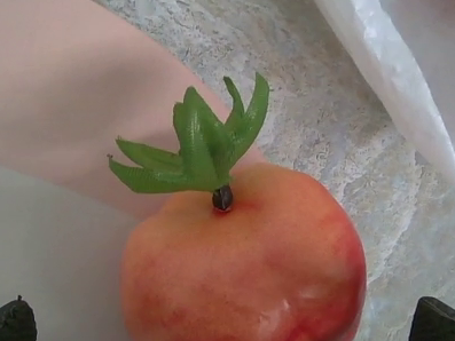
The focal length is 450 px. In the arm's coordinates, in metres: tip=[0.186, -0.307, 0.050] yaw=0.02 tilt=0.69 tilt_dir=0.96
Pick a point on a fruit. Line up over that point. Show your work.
Fruit: at (241, 293)
Spot straight below the gripper: (222, 323)
Offset right in the image ≈ -0.001 m
Offset up in the image ≈ 0.008 m
Image right, in the arm's axes = (cos(yaw), sin(yaw)) = (cos(0.02), sin(0.02)) = (1.000, 0.020)
Image up, in the arm's axes = (-sin(yaw), cos(yaw)) = (-0.020, 1.000)
Move = offset right * image right + offset up * image up = -0.001 * (1.000, 0.020) + 0.008 * (-0.020, 1.000) = (-0.001, 0.008) m
Goal = tip + move = (0.186, -0.307) + (-0.001, 0.008) = (0.185, -0.299) m
Distance to move = sqrt((-0.001)^2 + 0.008^2) = 0.008 m
Lined up already (within 0.02 m)? 0.008 < 0.02, so yes
